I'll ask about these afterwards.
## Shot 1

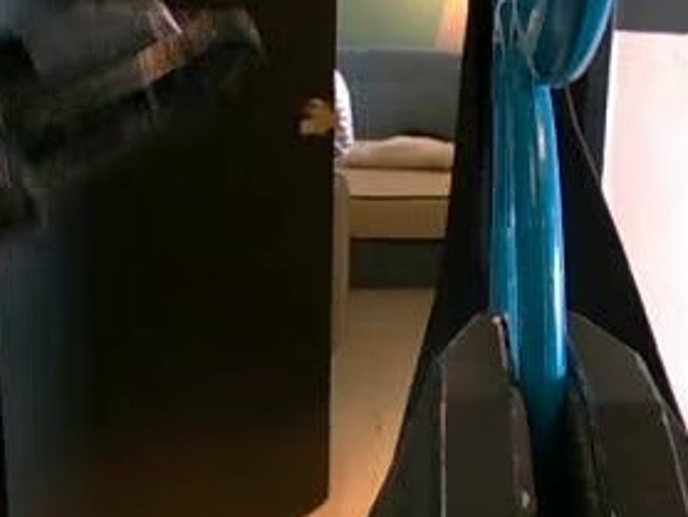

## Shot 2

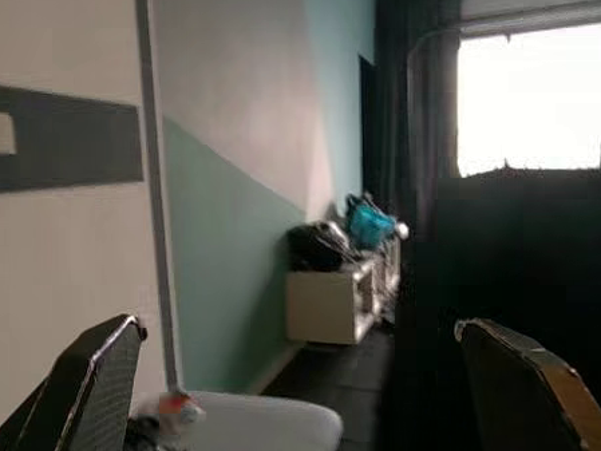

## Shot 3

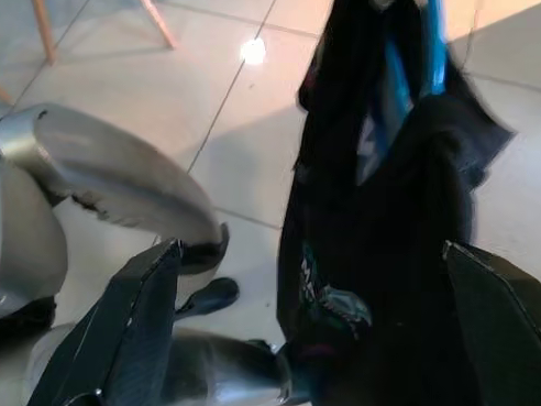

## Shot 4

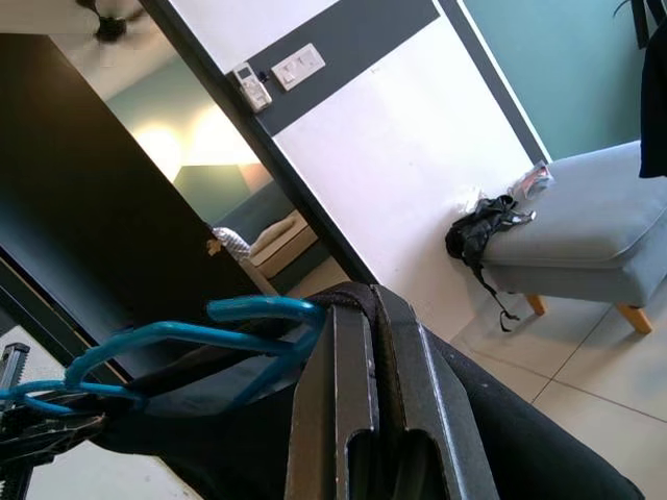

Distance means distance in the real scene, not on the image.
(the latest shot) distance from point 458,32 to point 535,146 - 450 mm.
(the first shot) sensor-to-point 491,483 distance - 72 mm.
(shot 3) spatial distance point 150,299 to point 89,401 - 23 mm.
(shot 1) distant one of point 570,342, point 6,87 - Point 6,87.
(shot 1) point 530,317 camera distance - 85 mm.
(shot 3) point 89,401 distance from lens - 67 mm.
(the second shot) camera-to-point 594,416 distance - 74 mm.
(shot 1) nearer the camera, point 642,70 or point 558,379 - Point 558,379.
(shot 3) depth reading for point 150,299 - 86 mm.
